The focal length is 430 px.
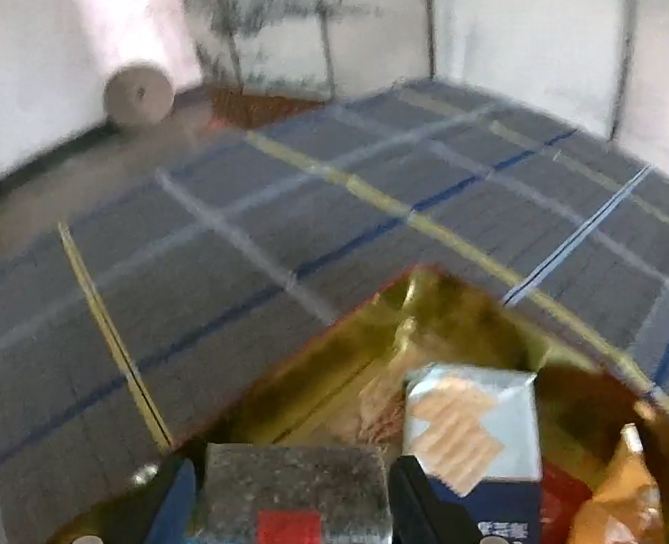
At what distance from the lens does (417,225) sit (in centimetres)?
30.0

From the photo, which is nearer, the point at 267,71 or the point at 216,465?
the point at 216,465

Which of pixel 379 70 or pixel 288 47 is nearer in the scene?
pixel 379 70

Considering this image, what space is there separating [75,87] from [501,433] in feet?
9.759

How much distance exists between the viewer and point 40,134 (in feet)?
7.217

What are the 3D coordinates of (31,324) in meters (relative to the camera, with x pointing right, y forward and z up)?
(-0.217, 0.250, -0.029)

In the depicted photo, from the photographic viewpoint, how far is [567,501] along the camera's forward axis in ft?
0.438

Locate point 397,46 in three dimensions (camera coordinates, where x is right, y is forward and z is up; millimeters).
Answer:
(194, 1117, 666)

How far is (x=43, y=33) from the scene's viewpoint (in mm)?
1875

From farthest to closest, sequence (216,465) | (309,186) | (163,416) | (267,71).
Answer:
1. (267,71)
2. (309,186)
3. (163,416)
4. (216,465)

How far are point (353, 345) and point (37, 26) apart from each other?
2.899 metres

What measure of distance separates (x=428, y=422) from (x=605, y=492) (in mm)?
74

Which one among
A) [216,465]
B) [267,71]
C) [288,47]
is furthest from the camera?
[267,71]

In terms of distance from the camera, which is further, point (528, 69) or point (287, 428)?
point (528, 69)

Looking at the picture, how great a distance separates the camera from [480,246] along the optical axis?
280mm

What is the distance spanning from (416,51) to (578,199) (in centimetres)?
92.3

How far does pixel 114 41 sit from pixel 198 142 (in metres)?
1.074

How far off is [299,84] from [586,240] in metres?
1.479

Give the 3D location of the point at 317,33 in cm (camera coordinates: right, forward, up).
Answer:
(-3.8, 134.0, 84.8)

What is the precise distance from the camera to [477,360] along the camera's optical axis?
189 millimetres

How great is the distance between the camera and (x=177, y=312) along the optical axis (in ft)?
0.810

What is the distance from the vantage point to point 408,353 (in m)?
0.190

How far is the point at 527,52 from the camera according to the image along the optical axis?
2.774 feet
